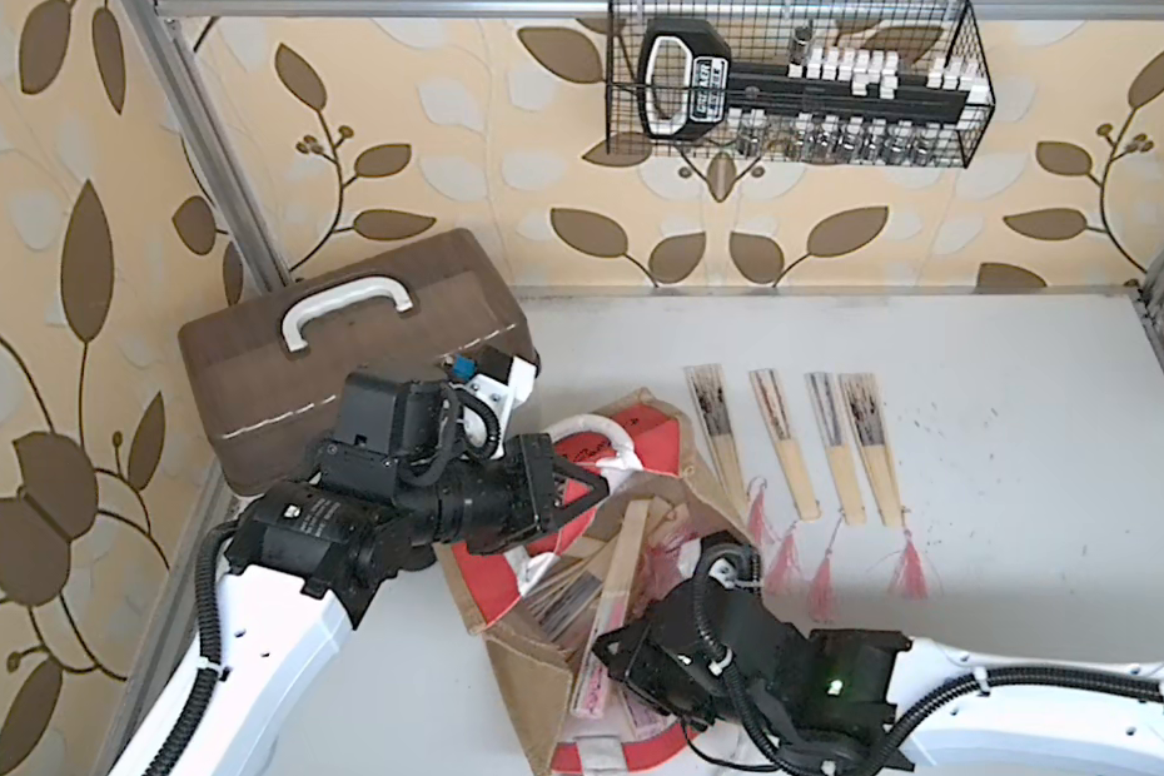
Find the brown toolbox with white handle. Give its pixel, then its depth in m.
(278, 362), 0.893 m
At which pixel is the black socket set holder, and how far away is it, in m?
(690, 86), 0.853 m
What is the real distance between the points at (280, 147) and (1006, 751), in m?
0.993
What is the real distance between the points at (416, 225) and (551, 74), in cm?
29.0
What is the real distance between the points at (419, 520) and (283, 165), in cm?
69.5
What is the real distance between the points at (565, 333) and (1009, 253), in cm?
59.6
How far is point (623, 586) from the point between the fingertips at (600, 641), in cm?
5.2
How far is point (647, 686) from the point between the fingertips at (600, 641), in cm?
10.5
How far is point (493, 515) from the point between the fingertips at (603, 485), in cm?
11.7
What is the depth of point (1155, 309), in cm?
124.9
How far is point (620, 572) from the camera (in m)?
0.821
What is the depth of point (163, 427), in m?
1.013
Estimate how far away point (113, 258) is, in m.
0.920
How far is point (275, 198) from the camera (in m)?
1.149
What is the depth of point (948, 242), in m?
1.192
